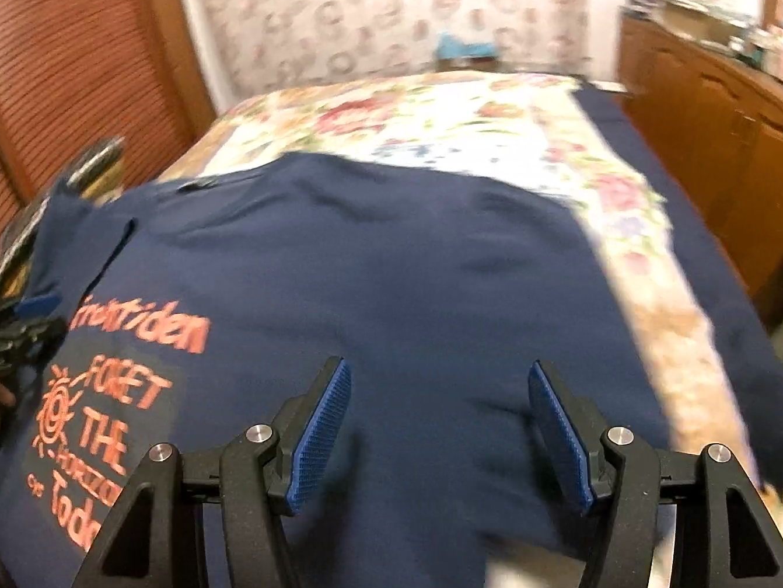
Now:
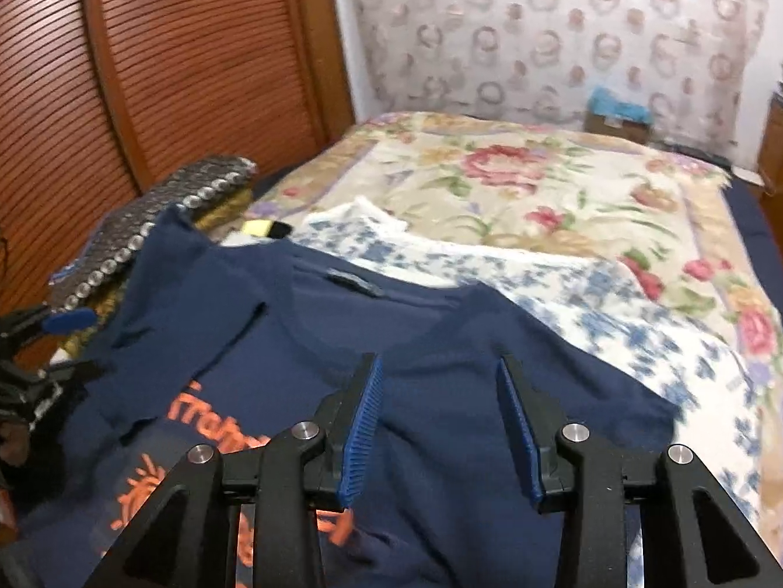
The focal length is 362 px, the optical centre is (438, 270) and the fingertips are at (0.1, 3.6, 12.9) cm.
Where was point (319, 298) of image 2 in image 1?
[174, 202]
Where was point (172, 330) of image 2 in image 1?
[72, 276]
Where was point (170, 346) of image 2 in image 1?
[71, 287]
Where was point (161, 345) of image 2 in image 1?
[65, 289]
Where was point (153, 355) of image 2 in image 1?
[58, 295]
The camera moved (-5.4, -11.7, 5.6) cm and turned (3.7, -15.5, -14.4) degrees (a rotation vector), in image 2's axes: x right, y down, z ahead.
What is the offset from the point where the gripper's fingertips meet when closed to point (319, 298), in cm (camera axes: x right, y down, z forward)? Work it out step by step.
Match in image 1: (174, 202)
Lens distortion: too large to triangulate
Depth by eye ~ 27.9 cm
Right of the camera ~ -9.6 cm
Down from the camera ~ 2.2 cm
Offset = (right, down, depth) - fingertips = (-9.6, 2.2, 27.9) - (0.1, 3.6, 12.9) = (-9.7, -1.4, 15.0) cm
Between the fingers? no
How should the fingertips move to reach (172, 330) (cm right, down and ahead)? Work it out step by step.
Match in image 1: (72, 276)
Lens distortion: too large to triangulate
Depth by eye ~ 25.0 cm
Right of the camera ~ -23.3 cm
Down from the camera ~ 5.2 cm
Offset = (right, down, depth) - fingertips = (-23.3, 5.2, 25.0) - (0.1, 3.6, 12.9) = (-23.4, 1.6, 12.1) cm
Between the fingers? no
